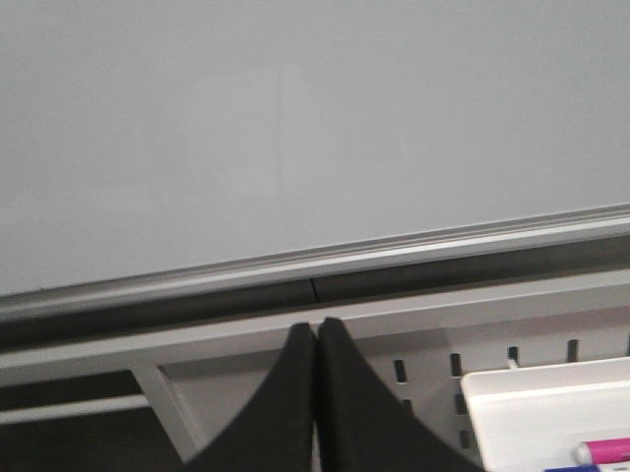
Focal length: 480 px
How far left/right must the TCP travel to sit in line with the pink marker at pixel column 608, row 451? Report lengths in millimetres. Right by 176 millimetres
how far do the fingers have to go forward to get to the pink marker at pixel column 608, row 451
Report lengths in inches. 4.9 inches
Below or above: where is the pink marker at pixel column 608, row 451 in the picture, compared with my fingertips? Below
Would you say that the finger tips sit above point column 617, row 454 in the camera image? Yes
